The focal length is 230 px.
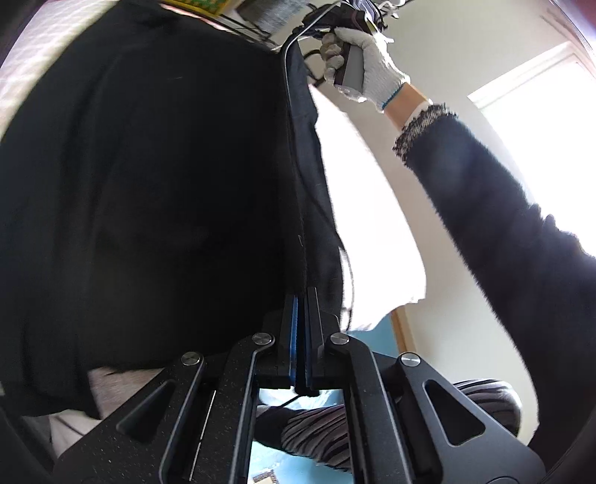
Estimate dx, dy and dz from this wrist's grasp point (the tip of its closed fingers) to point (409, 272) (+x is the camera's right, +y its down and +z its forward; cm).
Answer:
(23.9, 4.4, 33.1)

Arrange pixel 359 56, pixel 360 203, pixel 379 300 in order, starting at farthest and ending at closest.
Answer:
pixel 360 203
pixel 379 300
pixel 359 56

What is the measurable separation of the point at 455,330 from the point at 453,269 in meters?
0.301

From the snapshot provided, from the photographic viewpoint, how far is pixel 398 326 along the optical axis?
100.5 cm

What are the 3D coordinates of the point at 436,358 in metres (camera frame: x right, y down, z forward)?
(0.680, 0.612, 0.881)

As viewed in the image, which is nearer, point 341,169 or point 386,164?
point 341,169

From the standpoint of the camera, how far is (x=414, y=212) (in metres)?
1.040

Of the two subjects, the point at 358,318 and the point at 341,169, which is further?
the point at 341,169

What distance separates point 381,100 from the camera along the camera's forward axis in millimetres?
243

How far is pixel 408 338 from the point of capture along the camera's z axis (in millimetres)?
990

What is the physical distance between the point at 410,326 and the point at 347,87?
1.113m

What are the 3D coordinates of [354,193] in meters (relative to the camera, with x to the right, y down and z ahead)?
(0.101, -0.080, 0.416)

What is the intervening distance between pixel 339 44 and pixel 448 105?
3.503 feet

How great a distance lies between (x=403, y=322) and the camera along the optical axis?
3.315 feet

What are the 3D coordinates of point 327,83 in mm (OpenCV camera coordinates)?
(203, -1147, 1452)

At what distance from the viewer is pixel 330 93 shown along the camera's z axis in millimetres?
1426

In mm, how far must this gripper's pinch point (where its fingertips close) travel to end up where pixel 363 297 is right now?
182

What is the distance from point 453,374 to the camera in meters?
0.798

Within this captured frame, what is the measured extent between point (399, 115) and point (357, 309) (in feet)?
0.802

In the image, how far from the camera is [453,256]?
0.894 metres

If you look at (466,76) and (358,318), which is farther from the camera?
(466,76)

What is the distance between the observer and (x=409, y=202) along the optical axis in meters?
1.057

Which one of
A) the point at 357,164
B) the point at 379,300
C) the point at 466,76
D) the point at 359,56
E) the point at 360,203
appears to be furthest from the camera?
the point at 466,76

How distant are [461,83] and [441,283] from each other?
1098 mm

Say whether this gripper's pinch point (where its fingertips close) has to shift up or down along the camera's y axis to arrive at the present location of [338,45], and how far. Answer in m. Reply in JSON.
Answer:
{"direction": "up", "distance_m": 0.316}

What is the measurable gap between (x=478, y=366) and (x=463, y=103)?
4.379 ft
